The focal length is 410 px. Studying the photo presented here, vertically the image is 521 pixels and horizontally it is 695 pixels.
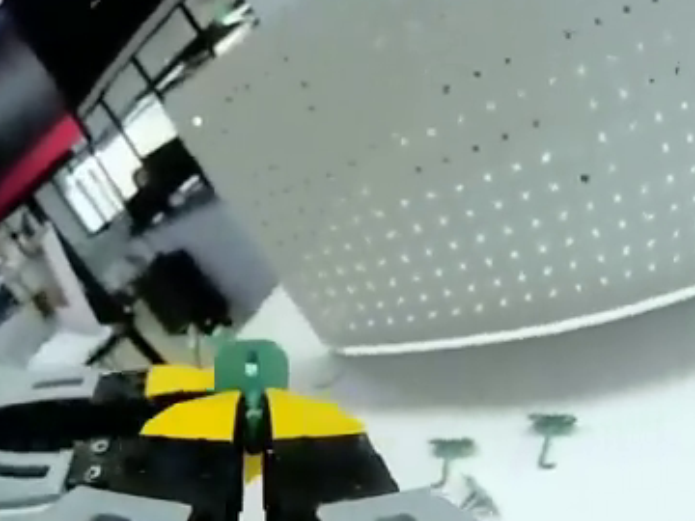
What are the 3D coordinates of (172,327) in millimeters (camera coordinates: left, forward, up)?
(1225, 2728, -508)

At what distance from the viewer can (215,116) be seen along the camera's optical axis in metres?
0.361

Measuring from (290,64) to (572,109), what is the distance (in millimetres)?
224

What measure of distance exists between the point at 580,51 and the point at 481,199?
0.143 m

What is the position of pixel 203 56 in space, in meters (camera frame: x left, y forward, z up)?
(1.388, 3.557, 2.046)

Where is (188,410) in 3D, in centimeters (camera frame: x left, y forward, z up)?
(3.7, 9.2, -3.9)

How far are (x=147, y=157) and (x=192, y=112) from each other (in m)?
2.786

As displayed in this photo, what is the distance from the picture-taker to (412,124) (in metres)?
0.303

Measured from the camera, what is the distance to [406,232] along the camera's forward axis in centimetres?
37.0

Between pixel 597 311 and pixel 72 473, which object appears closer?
pixel 72 473

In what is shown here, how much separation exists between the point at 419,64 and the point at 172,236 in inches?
101.76

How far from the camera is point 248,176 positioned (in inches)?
15.56

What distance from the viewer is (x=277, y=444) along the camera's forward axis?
0.264ft

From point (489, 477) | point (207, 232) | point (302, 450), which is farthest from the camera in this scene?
point (207, 232)

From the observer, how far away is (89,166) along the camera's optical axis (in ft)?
14.663

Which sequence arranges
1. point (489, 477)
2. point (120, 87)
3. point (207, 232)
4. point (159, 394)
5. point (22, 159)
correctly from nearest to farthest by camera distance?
point (159, 394), point (489, 477), point (22, 159), point (207, 232), point (120, 87)

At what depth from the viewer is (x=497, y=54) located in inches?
9.66

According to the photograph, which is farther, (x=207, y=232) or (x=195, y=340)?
(x=195, y=340)

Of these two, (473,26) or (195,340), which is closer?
(473,26)

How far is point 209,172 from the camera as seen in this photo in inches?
16.26

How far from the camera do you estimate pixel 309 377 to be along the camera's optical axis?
20.26 inches

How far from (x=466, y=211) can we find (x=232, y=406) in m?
0.280

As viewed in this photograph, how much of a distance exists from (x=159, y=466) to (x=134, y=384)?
0.086 m
